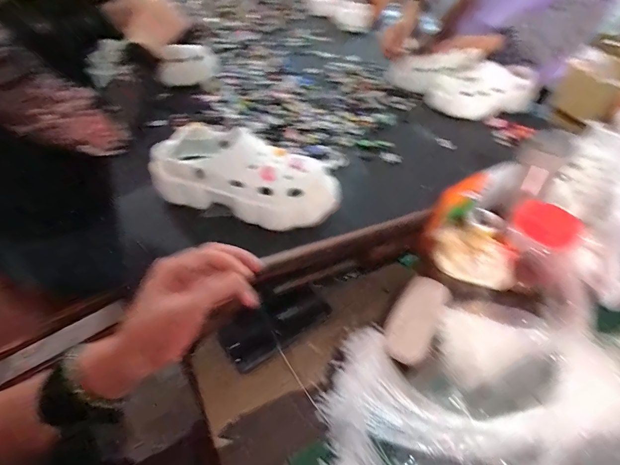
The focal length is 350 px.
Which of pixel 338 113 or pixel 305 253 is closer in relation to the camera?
pixel 305 253

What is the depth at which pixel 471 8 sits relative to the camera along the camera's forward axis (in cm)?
100.8

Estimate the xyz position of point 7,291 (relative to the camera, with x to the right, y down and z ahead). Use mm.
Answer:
(-715, 140, 834)

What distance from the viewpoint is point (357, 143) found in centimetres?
73.3

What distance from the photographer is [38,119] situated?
531mm

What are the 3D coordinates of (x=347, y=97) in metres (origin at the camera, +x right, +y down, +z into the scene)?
(0.095, -0.345, 0.903)

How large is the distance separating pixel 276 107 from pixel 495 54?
0.582 meters

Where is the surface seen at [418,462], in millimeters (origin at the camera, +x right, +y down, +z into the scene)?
(123, 260, 399)

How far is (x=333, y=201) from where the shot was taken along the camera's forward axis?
521mm

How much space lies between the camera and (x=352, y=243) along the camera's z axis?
55.4cm

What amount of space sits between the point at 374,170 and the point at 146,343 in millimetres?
494

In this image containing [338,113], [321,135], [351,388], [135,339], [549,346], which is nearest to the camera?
[135,339]

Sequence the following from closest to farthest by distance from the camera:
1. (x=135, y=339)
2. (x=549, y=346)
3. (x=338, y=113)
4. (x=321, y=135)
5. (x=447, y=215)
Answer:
(x=135, y=339) < (x=549, y=346) < (x=447, y=215) < (x=321, y=135) < (x=338, y=113)

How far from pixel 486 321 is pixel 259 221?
0.367m

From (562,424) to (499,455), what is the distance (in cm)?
9.5

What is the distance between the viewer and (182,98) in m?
0.847

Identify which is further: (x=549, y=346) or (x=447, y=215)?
(x=447, y=215)

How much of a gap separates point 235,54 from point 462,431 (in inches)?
44.87

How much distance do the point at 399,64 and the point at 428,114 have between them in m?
0.153

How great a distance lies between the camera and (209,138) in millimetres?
545

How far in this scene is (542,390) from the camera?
0.457 meters

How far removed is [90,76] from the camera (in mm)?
780

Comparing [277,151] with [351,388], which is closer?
[351,388]
